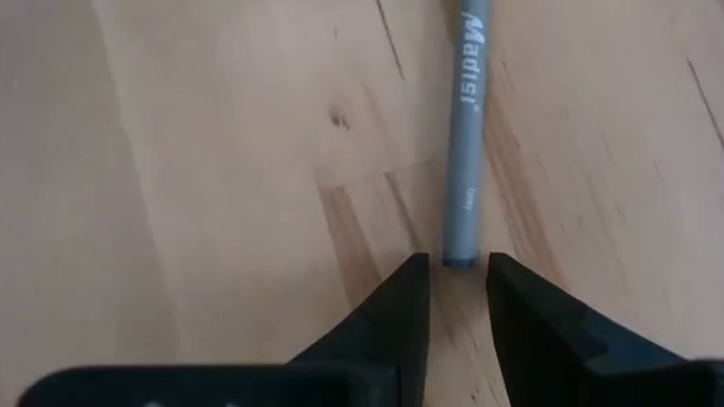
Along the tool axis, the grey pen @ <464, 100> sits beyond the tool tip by 0.012 m.
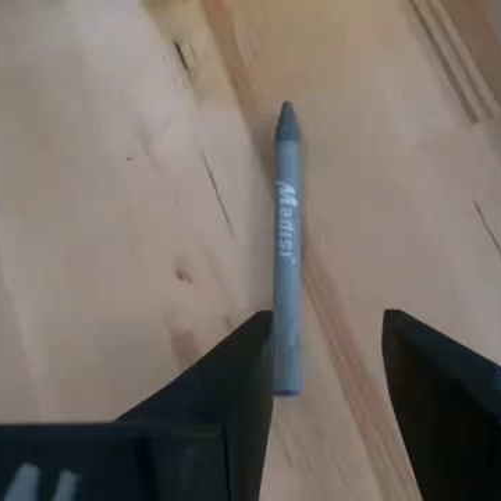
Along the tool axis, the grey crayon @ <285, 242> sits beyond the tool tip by 0.031 m.
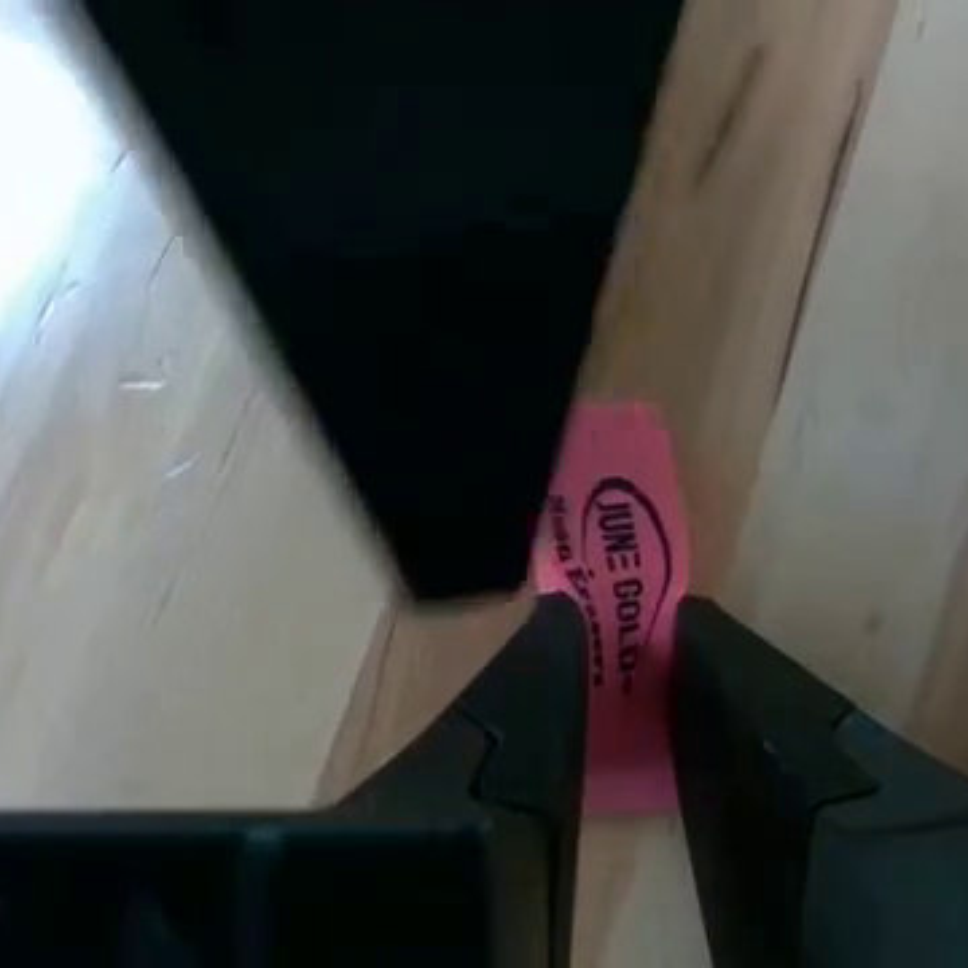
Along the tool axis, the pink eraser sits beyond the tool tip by 0.009 m.
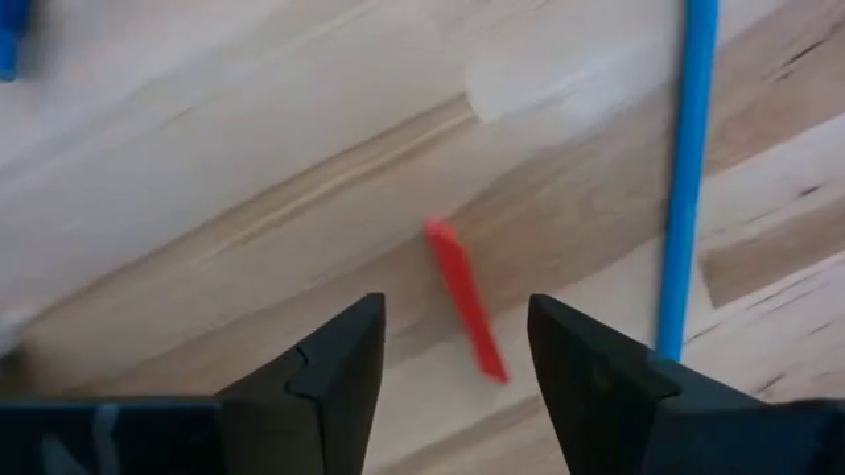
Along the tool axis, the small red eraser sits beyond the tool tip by 0.017 m.
